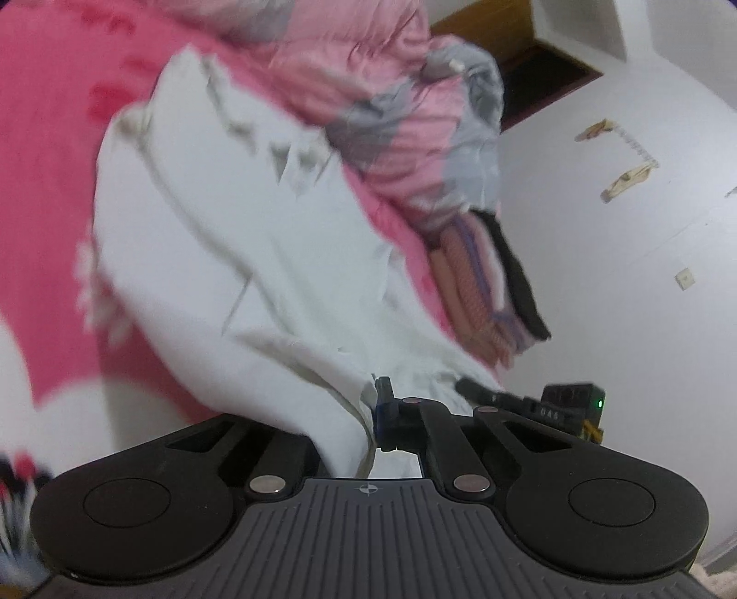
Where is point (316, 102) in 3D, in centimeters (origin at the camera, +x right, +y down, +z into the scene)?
(-9.5, -35.2, 52.5)

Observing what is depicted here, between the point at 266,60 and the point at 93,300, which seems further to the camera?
the point at 266,60

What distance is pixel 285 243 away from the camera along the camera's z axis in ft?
0.92

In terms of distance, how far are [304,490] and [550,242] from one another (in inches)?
69.14

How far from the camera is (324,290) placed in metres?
0.29

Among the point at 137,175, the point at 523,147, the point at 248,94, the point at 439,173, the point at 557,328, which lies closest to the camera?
the point at 137,175

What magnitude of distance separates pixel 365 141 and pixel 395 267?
26.5 cm

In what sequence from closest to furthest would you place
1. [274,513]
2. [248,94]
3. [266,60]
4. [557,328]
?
[274,513], [248,94], [266,60], [557,328]

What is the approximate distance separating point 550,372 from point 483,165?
0.97 m

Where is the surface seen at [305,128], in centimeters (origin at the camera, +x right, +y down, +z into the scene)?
(-10.2, -27.3, 48.1)

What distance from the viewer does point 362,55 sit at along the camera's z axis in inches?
23.33

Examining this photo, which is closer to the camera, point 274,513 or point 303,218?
point 274,513

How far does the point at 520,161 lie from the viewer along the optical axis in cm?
179.5

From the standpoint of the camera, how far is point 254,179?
1.000 ft

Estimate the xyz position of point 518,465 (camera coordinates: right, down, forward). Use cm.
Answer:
(3.3, 3.6, 6.5)

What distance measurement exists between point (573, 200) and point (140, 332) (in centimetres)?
187.6

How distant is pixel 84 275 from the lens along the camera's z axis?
0.428 ft

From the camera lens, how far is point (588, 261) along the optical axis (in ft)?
4.51

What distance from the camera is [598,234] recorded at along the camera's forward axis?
4.513ft

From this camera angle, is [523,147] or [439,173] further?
[523,147]

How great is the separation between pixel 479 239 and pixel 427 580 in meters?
0.70

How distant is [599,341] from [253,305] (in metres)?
1.49

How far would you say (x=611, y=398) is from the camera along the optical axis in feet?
3.73
